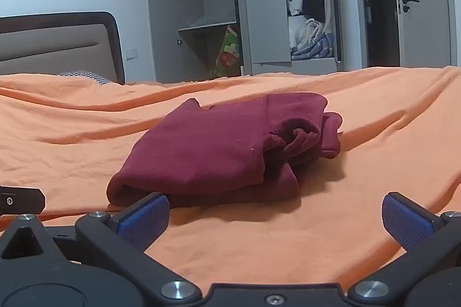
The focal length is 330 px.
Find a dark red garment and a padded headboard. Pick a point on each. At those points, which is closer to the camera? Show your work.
Dark red garment: at (238, 151), depth ~ 31.3 cm
Padded headboard: at (51, 43), depth ~ 164.3 cm
Compare the depths: 31.3 < 164.3
Answer: dark red garment
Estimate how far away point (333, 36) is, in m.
2.871
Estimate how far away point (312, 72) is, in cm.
298.4
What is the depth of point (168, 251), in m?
0.234
